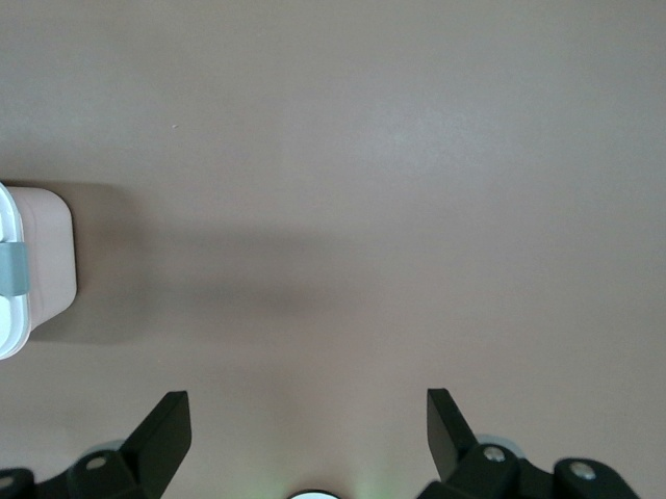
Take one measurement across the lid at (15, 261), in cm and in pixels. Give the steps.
Physical span: about 19.0 cm
Endpoints: (15, 204), (15, 352)
Span in the image = 352 - 204 = 148 px
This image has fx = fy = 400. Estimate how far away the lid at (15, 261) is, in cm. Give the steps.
Distance from the camera = focal length * physical span / span in the image = 400 * 19.0 / 148 = 51.4 cm
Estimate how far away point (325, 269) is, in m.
0.620
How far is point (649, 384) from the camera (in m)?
0.632
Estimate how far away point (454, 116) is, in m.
0.571
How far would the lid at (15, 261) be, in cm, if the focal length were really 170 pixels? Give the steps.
Distance from the camera = focal length * physical span / span in the image = 170 * 19.0 / 148 = 21.8 cm
